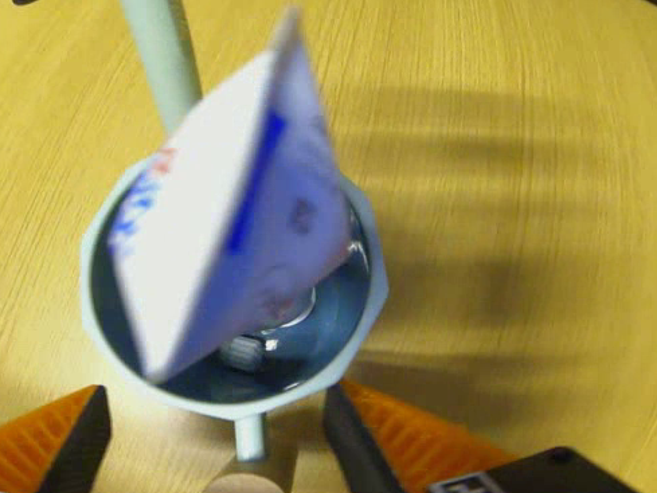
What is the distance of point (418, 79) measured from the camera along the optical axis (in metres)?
0.251

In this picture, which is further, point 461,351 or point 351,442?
point 461,351

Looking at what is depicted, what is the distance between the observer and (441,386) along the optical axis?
0.206 metres

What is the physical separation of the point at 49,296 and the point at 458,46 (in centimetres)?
32.1

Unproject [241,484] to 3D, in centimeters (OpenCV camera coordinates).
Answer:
(-1.9, 7.7, 10.4)

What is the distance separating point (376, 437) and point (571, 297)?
16.6cm

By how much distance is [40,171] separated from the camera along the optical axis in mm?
225

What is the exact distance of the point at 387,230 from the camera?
0.226 meters

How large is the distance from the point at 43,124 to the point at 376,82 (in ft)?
0.741

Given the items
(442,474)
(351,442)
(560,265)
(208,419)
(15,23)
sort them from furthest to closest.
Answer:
(15,23)
(560,265)
(208,419)
(351,442)
(442,474)

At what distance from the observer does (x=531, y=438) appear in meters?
0.198

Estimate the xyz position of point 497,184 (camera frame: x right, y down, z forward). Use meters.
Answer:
(0.100, -0.037, 0.234)

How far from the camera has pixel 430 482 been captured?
0.290ft

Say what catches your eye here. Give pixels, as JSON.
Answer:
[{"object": "cup", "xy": [366, 309]}]

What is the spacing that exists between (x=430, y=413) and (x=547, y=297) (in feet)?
0.307

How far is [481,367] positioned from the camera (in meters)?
0.209

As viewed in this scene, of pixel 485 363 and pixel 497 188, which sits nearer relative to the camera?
pixel 485 363

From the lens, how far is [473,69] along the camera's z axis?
0.839 ft
